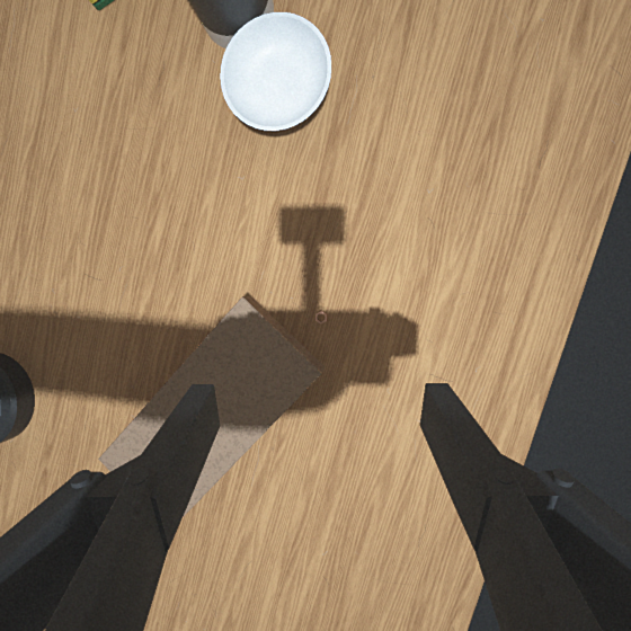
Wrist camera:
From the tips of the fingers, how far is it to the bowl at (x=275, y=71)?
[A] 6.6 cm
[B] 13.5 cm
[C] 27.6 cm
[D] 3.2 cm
[C] 27.6 cm
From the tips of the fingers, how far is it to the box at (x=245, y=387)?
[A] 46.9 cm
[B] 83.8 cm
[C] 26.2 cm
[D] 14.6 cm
[D] 14.6 cm
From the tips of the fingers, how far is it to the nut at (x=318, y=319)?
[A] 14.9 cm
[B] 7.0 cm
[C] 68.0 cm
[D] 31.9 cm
[A] 14.9 cm
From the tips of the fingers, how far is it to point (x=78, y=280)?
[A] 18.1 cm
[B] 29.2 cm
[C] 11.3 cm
[B] 29.2 cm
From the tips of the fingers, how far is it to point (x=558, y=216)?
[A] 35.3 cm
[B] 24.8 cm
[B] 24.8 cm
